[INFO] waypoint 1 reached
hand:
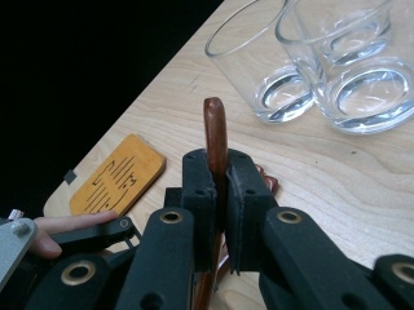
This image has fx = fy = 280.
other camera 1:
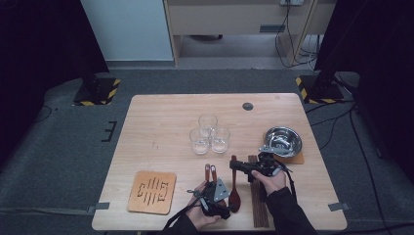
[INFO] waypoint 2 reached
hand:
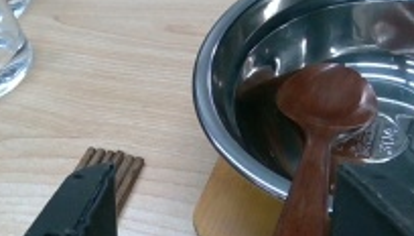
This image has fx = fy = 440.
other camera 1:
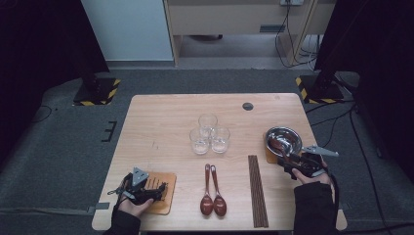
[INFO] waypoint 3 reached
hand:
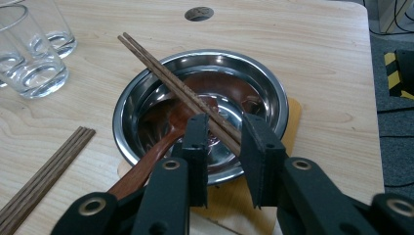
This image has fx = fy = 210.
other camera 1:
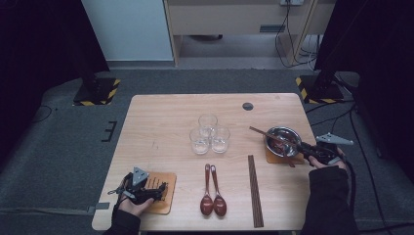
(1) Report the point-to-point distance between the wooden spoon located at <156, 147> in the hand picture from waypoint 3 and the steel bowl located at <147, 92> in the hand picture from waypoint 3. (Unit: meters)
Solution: Approximately 0.075 m.
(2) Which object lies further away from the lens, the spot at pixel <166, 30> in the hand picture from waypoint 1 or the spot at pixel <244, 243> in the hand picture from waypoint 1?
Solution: Probably the spot at pixel <166, 30> in the hand picture from waypoint 1.
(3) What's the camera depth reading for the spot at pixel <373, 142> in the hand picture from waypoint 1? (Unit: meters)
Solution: Maybe 0.189 m.
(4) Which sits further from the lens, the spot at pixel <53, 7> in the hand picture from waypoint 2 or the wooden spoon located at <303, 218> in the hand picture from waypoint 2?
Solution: I'd go with the spot at pixel <53, 7> in the hand picture from waypoint 2.
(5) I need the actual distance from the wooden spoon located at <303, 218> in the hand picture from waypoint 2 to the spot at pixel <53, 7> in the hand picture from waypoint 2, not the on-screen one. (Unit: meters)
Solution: Somewhere around 0.289 m.
